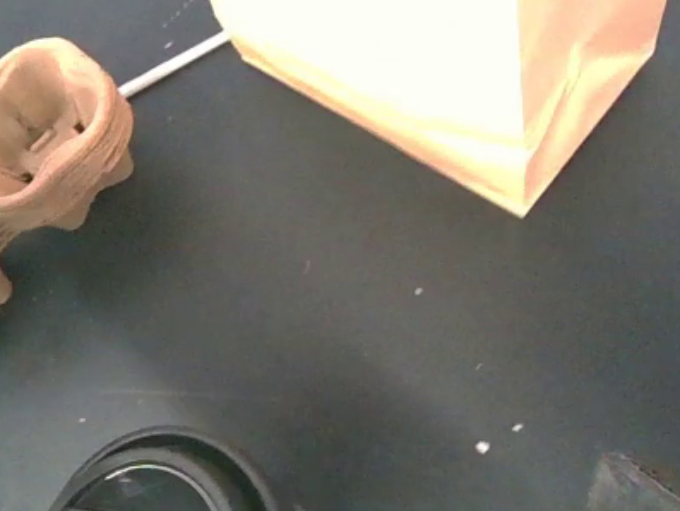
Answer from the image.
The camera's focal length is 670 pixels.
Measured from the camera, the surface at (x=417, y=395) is 32.0 centimeters away.
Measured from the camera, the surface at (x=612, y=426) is 29.6 centimeters away.
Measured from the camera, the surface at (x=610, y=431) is 29.6 centimeters away.
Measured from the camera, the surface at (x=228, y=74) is 43.4 centimeters away.
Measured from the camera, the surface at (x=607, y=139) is 35.2 centimeters away.
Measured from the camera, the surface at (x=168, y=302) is 37.2 centimeters away.
